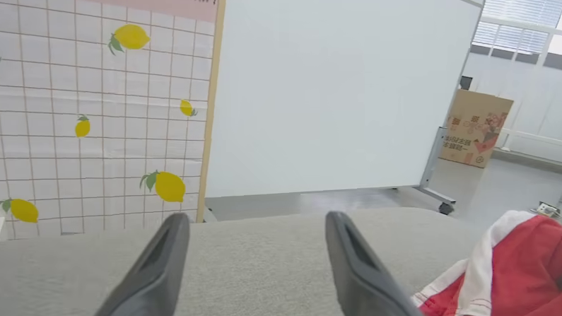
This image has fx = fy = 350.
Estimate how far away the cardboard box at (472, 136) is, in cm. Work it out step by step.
True span ≈ 48.9 cm
Opposite edges: (466, 163), (484, 94)
Span in pixels = √((484 − 466)² + (163 − 94)²) = 71 px
Distance = focal length × true span ÷ span in pixels = 350 × 48.9 ÷ 71 = 241.1 cm
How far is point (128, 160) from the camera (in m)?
0.83
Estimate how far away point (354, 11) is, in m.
1.08
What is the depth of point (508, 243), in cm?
30.8
